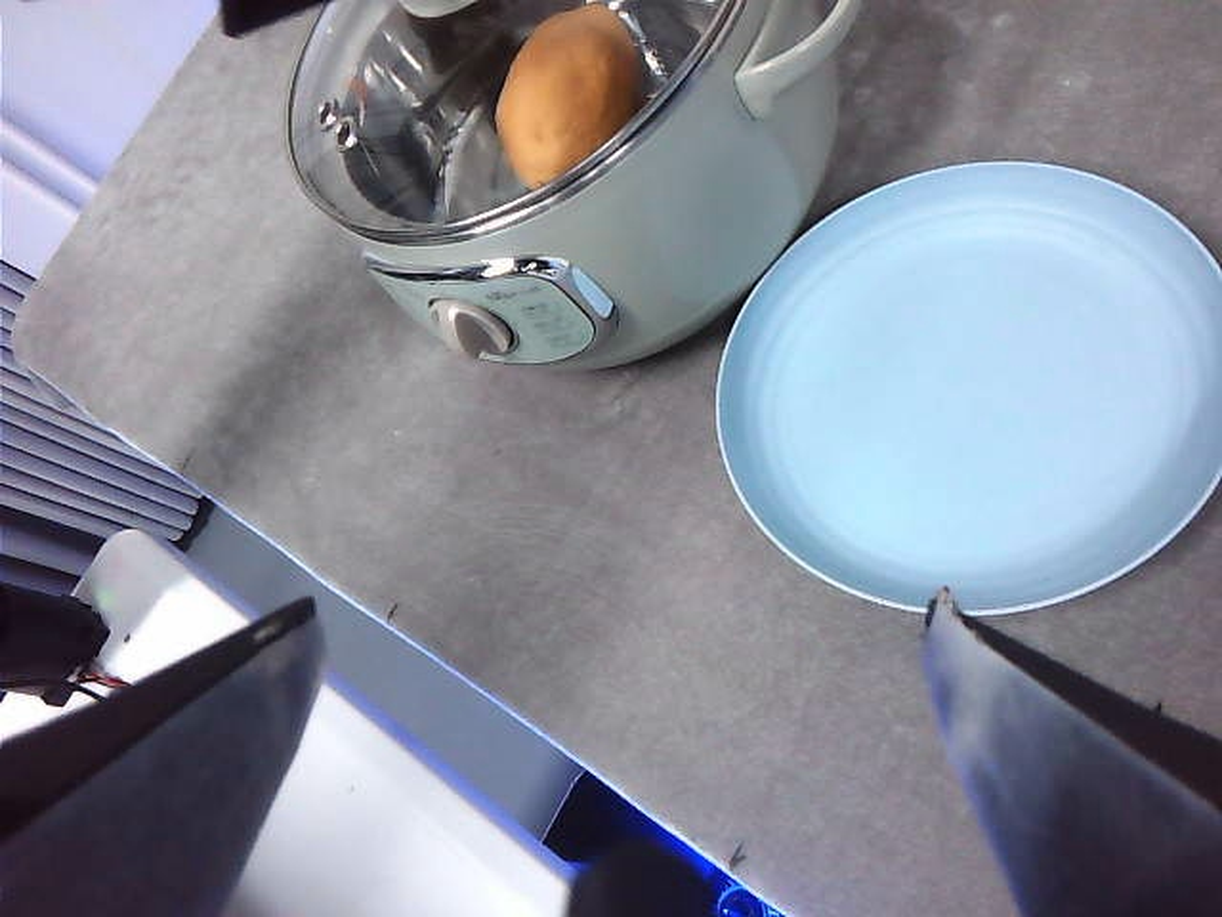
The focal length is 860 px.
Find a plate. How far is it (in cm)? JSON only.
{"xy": [969, 383], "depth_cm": 36.6}
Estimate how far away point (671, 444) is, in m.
0.424
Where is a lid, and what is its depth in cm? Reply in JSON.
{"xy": [396, 151], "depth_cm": 45.0}
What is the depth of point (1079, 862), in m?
0.096
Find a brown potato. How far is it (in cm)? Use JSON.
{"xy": [569, 94], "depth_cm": 39.8}
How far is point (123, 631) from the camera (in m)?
0.556
